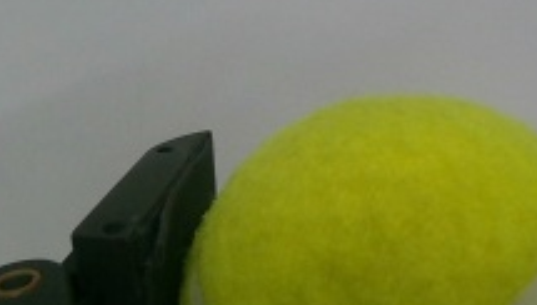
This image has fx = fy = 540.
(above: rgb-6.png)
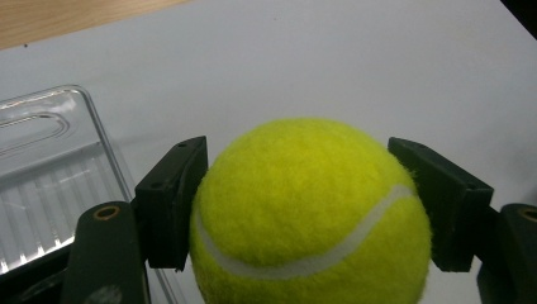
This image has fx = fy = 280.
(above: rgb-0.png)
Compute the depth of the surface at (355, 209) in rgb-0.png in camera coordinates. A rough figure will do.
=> Approximately 6 cm
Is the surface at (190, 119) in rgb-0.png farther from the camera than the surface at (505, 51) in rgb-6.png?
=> Yes
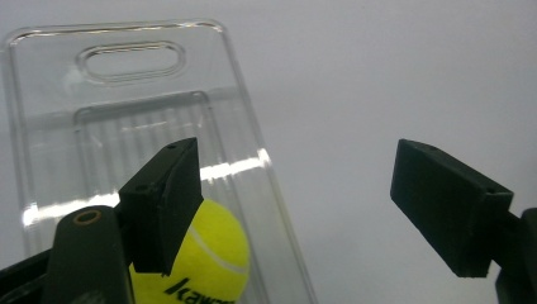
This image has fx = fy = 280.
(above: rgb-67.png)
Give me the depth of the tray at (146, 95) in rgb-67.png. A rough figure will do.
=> Approximately 21 cm
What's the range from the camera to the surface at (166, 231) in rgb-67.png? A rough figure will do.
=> Approximately 7 cm
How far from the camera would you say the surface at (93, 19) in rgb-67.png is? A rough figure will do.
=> Approximately 21 cm
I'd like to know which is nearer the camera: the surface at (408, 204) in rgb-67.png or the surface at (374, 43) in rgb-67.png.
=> The surface at (408, 204) in rgb-67.png
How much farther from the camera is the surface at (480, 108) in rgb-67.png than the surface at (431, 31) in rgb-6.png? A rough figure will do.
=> 10 cm
